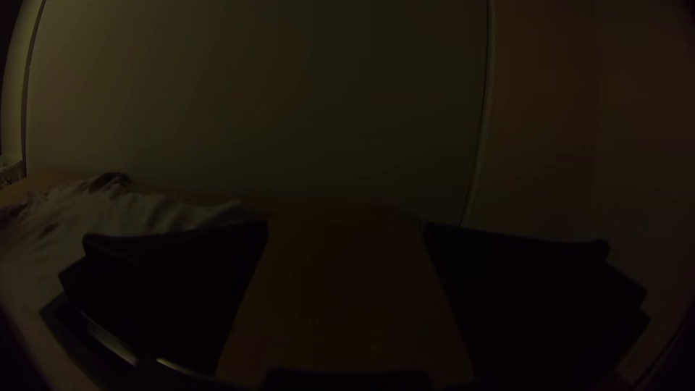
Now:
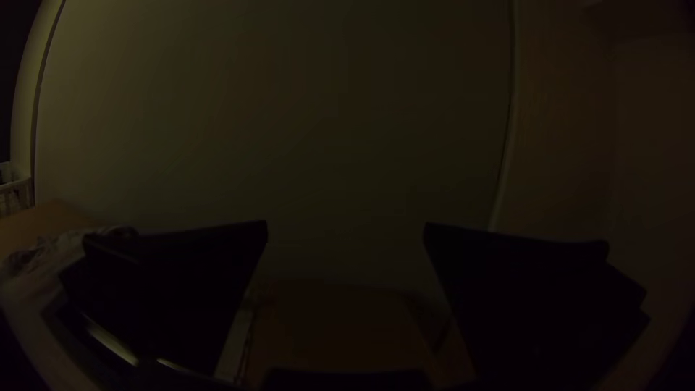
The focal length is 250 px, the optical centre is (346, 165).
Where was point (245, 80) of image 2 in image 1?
[235, 10]
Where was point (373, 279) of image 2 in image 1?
[367, 197]
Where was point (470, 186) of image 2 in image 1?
[456, 102]
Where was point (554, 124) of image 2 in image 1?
[533, 49]
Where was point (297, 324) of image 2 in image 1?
[292, 230]
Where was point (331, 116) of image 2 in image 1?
[316, 34]
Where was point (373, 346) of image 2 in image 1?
[375, 247]
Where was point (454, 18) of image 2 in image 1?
out of view
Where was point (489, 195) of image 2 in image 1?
[476, 113]
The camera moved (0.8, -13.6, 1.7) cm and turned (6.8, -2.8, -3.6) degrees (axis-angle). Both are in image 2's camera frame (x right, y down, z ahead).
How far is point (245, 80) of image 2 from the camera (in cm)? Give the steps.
In image 1: (235, 10)
Lens distortion: too large to triangulate
Depth ≈ 50.0 cm
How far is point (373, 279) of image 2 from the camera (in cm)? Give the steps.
In image 1: (367, 197)
Lens distortion: too large to triangulate
Depth ≈ 59.5 cm
